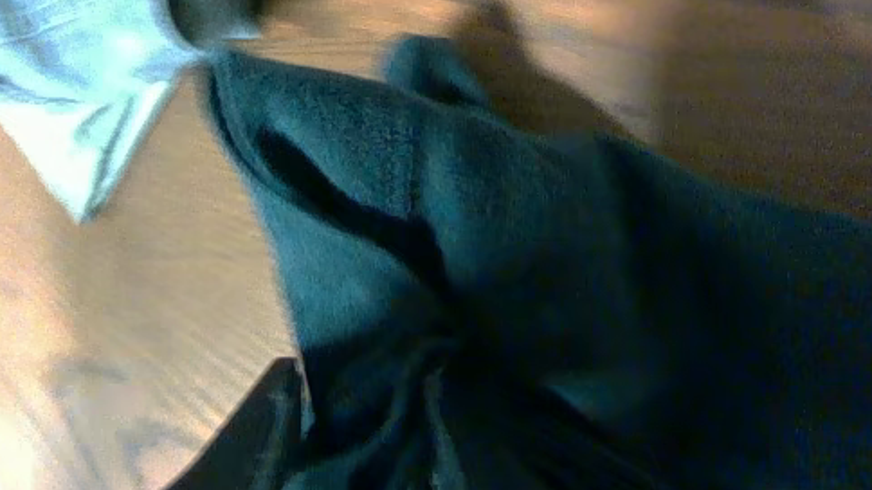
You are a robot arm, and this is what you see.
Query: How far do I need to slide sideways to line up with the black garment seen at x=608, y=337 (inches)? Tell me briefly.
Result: From here, 2.0 in to the right.
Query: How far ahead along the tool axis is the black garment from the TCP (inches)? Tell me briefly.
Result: Approximately 1.0 in.
